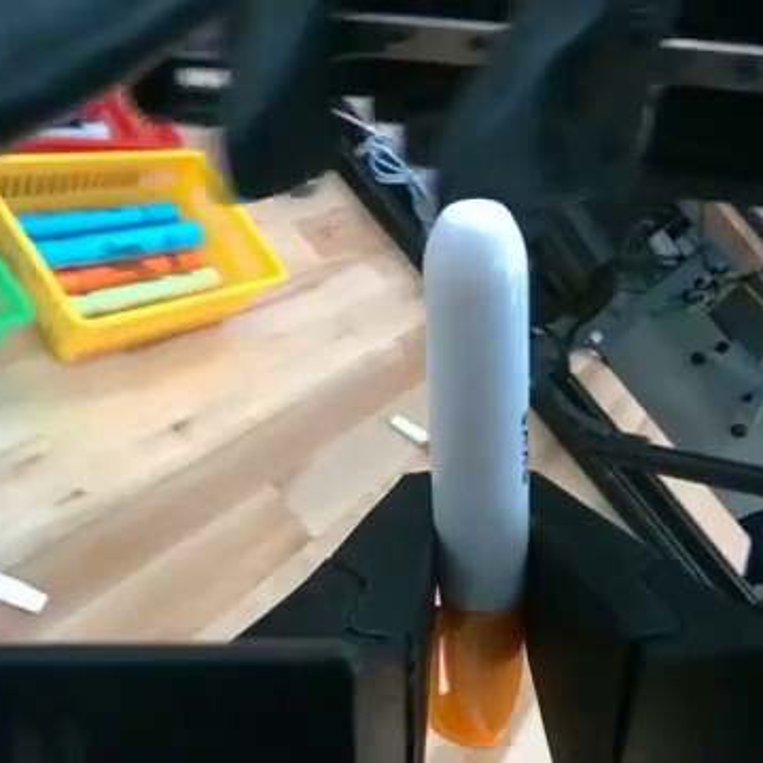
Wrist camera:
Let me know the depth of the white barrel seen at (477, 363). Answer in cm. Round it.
7 cm.

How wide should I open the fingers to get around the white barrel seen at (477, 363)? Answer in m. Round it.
0.01 m.

